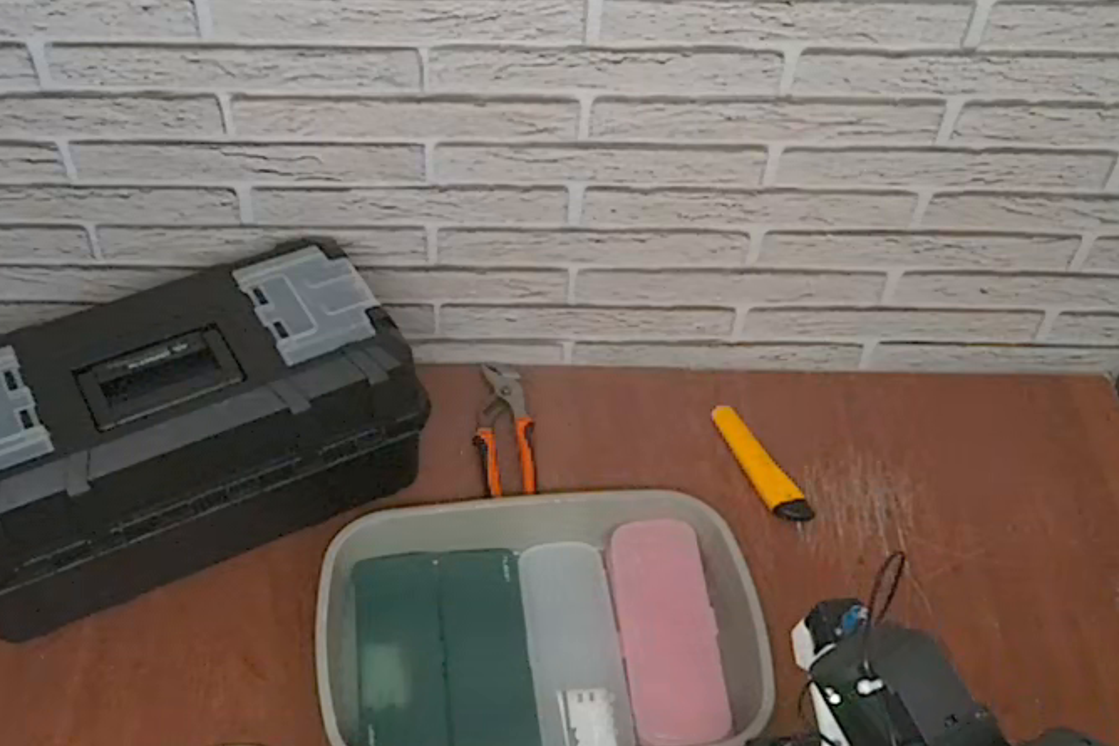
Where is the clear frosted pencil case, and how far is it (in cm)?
(573, 681), 99.9 cm
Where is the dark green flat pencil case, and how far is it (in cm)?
(488, 686), 97.9 cm
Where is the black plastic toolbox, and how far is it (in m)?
(77, 473), 0.930 m
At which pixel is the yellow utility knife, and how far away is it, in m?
(773, 485), 1.142 m
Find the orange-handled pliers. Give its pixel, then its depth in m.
(505, 408), 1.199 m
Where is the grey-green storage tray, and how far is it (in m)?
(458, 636), 1.010 m
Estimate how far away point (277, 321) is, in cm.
102.8
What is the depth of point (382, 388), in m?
1.004
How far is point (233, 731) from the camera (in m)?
0.982
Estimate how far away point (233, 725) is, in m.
0.982
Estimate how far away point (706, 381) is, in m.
1.241
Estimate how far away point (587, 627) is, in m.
1.038
